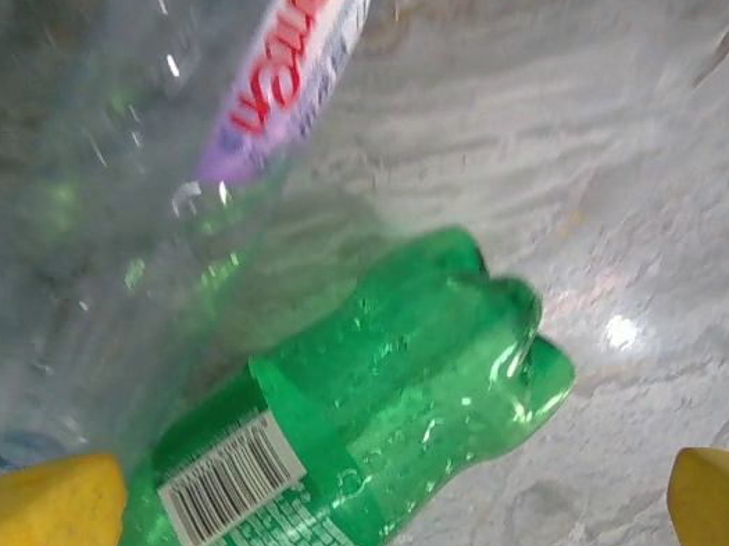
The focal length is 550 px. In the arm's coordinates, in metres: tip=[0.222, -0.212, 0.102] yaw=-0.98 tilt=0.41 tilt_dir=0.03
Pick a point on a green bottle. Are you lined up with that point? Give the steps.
Green bottle: at (285, 481)
Spot straight below the gripper: (360, 415)
Gap right in the picture ≈ -0.018 m
Gap up in the picture ≈ -0.012 m
Picture right, in the arm's axes = (cos(yaw), sin(yaw)) = (cos(-0.98), sin(-0.98)) = (0.557, -0.830)
Picture up, in the arm's axes = (-sin(yaw), cos(yaw)) = (0.830, 0.557)
Move = gap right * picture right + gap up * picture up = -0.018 * (0.557, -0.830) + (-0.012) * (0.830, 0.557) = (-0.020, 0.008) m
New position = tip + move = (0.222, -0.212) + (-0.020, 0.008) = (0.202, -0.204) m
Length of the move = sqrt((-0.020)^2 + 0.008^2) = 0.022 m
Lined up (within 0.02 m)? 0.022 >= 0.02, so no
